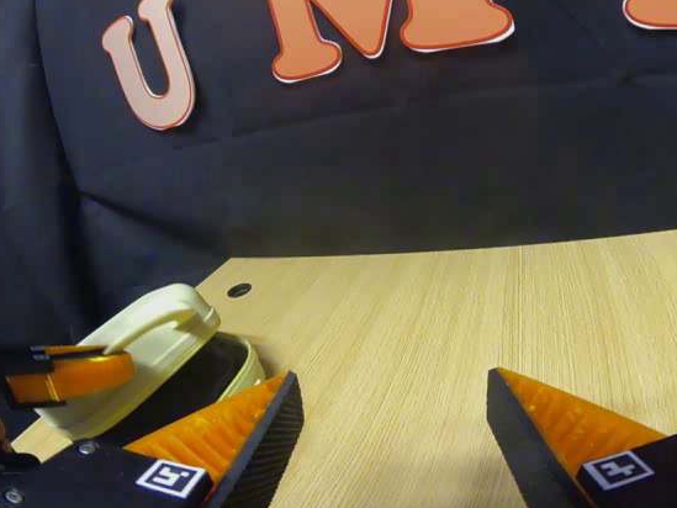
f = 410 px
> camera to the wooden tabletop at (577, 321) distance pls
17.0 inches
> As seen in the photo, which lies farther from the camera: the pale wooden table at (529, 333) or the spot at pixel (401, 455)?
the pale wooden table at (529, 333)
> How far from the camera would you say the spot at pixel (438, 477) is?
12.6 inches
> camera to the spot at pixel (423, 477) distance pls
12.8 inches
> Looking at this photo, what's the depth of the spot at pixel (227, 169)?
27.6 inches
